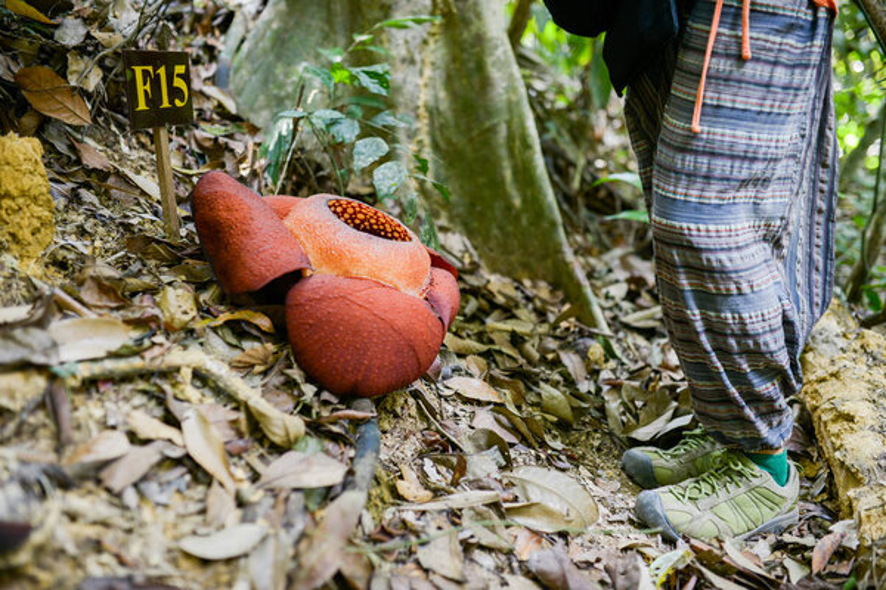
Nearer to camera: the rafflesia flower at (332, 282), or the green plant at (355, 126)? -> the rafflesia flower
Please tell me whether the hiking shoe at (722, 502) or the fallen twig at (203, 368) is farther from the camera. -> the hiking shoe
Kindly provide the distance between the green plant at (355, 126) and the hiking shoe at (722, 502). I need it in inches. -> roughly 40.3 in
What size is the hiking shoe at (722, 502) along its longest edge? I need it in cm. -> roughly 28.8 cm
